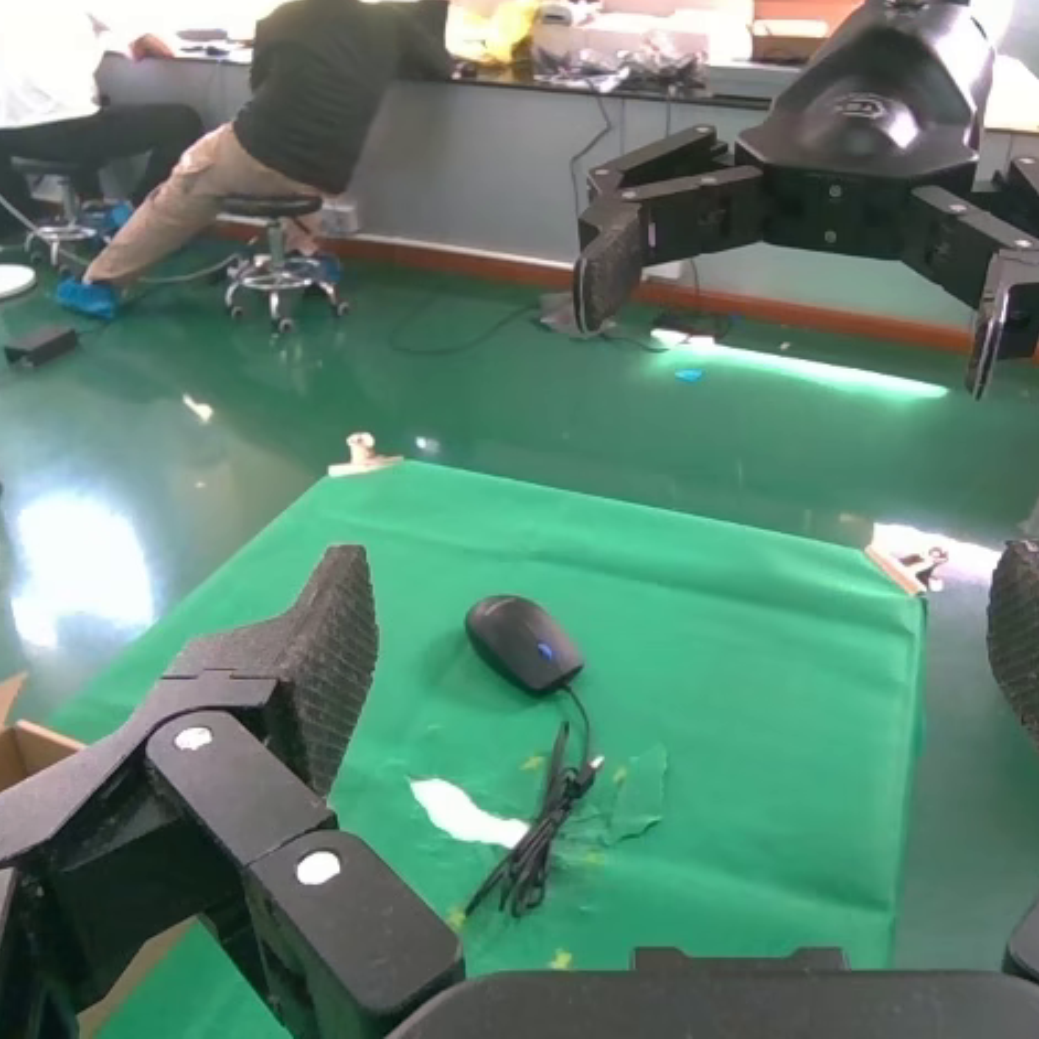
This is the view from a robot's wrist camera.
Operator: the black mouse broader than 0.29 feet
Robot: No
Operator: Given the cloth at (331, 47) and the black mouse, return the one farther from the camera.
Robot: The cloth
